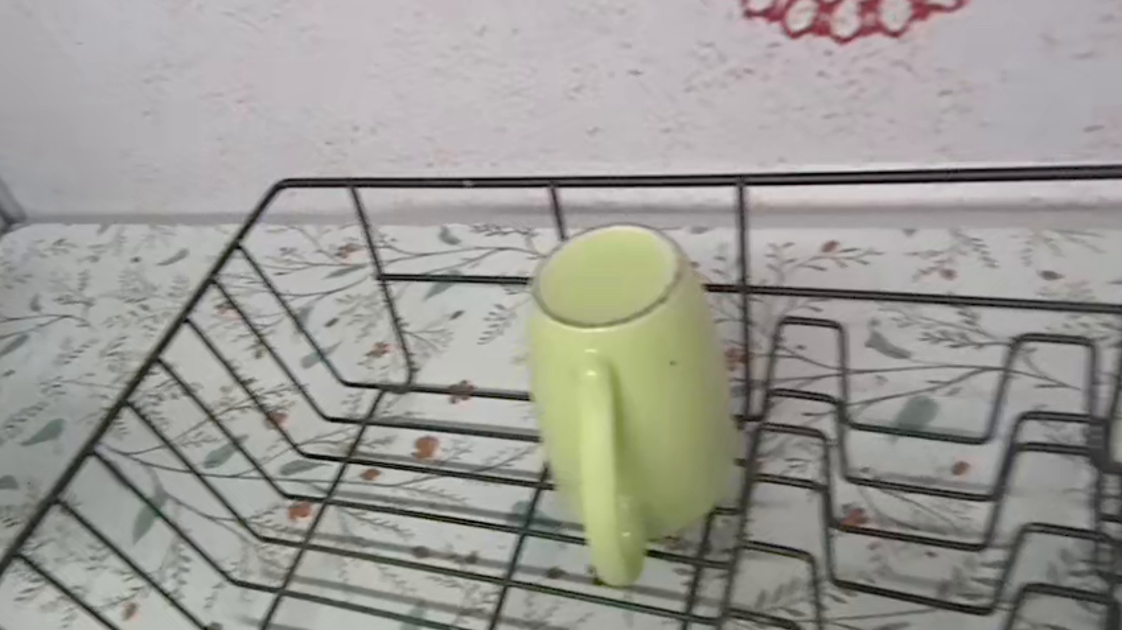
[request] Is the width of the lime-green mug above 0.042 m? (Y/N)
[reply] Y.
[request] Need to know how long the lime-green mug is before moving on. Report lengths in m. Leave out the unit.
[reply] 0.120
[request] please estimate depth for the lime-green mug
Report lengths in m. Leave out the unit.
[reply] 0.335
